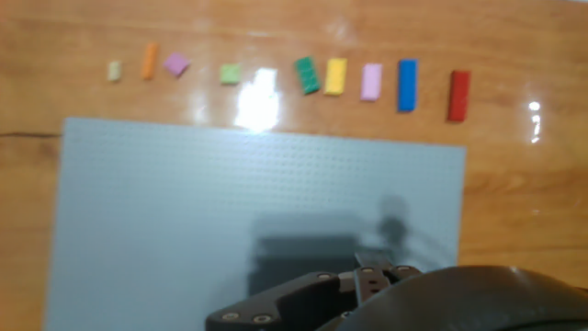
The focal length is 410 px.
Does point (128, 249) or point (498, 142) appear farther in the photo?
point (498, 142)

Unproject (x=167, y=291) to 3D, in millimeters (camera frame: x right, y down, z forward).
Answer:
(-122, 115, 386)

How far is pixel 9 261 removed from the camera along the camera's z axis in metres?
0.375

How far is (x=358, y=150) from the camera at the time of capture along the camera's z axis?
406 millimetres

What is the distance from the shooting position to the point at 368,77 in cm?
40.0

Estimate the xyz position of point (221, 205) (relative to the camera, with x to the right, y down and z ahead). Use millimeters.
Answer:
(-74, 36, 393)

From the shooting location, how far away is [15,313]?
1.231 ft

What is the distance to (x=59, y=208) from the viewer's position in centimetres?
37.9

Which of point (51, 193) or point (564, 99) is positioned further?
point (564, 99)

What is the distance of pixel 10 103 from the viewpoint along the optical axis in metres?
0.377

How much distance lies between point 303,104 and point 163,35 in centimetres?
14.6

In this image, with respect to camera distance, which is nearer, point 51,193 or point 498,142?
point 51,193

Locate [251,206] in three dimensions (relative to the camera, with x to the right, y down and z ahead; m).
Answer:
(-0.046, 0.037, 0.395)

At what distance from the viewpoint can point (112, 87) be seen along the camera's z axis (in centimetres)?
38.6

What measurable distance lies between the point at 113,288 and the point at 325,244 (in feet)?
0.655

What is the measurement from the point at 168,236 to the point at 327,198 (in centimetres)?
15.4

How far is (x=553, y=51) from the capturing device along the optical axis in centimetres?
43.0

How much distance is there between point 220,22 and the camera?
1.304 feet

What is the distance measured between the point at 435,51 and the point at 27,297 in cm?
45.0

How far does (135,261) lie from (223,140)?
5.43 inches

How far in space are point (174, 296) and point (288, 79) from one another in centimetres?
23.1
